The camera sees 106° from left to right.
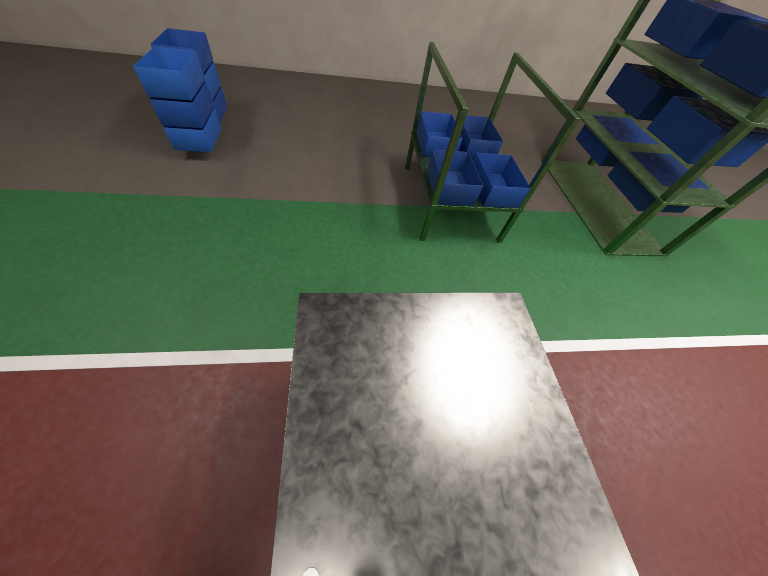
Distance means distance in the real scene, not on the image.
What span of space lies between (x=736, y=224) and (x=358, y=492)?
5727mm

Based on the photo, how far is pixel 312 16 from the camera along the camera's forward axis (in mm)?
4417

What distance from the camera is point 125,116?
3.62 metres

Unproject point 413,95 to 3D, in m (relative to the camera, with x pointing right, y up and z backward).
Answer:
(0.506, 3.302, -4.972)

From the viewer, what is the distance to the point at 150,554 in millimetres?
1453

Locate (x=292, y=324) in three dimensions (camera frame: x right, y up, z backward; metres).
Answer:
(-0.714, -0.285, -2.262)

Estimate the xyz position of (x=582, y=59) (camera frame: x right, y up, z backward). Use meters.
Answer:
(3.542, 4.078, -5.172)

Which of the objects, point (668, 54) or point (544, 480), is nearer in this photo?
point (544, 480)

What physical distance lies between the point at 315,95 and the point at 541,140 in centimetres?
362.3

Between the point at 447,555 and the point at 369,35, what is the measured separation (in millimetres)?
6186

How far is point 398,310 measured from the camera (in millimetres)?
1457

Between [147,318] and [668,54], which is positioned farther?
[668,54]

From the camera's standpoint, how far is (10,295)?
6.995 feet

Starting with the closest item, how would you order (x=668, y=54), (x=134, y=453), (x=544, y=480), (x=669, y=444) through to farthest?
(x=544, y=480), (x=134, y=453), (x=669, y=444), (x=668, y=54)

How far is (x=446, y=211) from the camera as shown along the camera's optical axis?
3277mm

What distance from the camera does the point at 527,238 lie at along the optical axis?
317.3cm

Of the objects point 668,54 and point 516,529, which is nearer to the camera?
point 516,529

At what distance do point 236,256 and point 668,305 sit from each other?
4.14m

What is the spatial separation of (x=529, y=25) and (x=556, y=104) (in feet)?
12.88

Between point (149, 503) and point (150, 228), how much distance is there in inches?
86.39

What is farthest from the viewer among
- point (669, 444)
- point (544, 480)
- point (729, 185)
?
point (729, 185)

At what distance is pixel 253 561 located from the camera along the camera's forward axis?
4.863ft

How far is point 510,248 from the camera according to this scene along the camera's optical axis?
10.006 ft
